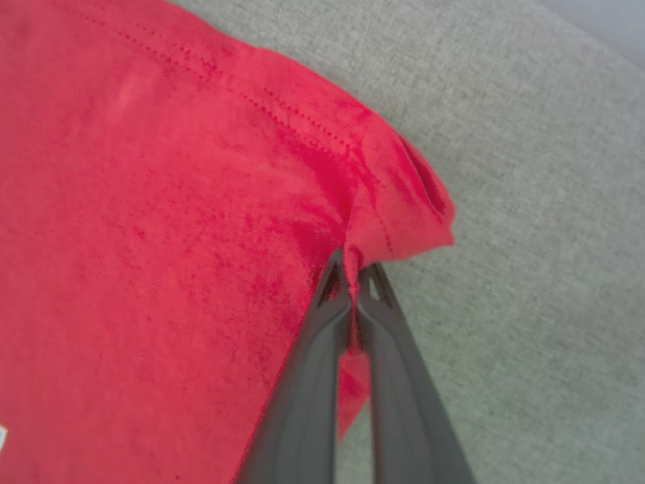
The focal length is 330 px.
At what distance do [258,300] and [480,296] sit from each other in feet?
0.248

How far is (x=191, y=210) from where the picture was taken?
0.109 m

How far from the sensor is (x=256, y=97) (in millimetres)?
109

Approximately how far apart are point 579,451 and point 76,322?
185mm

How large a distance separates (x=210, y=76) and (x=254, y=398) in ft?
0.349

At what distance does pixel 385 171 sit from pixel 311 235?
0.104 feet

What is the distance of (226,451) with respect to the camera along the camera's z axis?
0.353 feet

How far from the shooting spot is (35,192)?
10.9 cm

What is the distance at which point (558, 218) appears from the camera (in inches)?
4.34

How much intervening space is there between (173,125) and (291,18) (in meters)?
0.053

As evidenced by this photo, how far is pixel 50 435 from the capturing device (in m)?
0.109

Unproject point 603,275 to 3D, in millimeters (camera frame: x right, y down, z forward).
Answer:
(104, 12, 111)

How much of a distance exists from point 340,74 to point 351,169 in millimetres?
33

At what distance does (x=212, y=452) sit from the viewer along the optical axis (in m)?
0.108

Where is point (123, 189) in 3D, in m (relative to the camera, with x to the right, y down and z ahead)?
(-0.064, -0.017, 0.109)

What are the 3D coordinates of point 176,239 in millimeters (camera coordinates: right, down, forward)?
(-47, -1, 109)

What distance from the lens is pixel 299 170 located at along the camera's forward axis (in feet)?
0.357

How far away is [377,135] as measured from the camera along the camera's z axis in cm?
10.3
